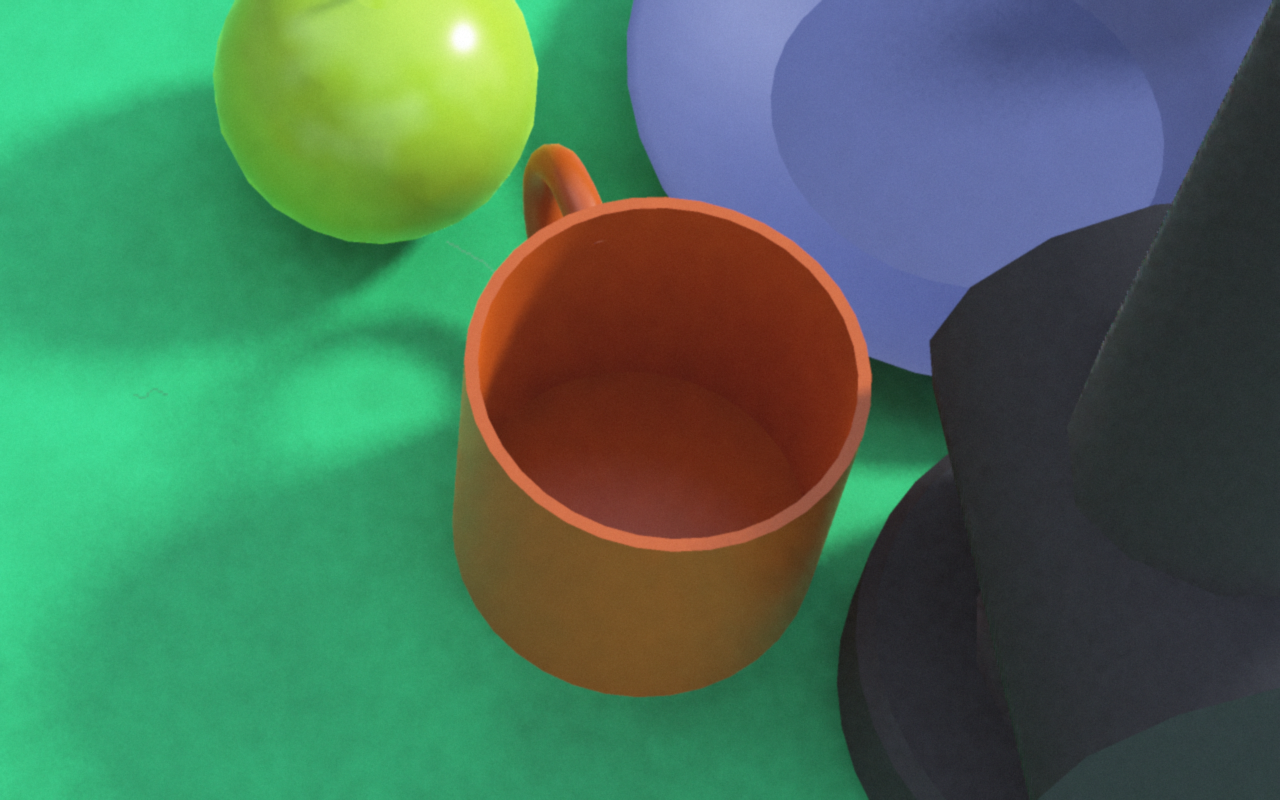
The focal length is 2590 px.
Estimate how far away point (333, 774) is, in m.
0.609
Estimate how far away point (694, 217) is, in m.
0.603
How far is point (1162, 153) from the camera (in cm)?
71.7
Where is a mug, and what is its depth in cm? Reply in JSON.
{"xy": [650, 433], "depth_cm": 65.7}
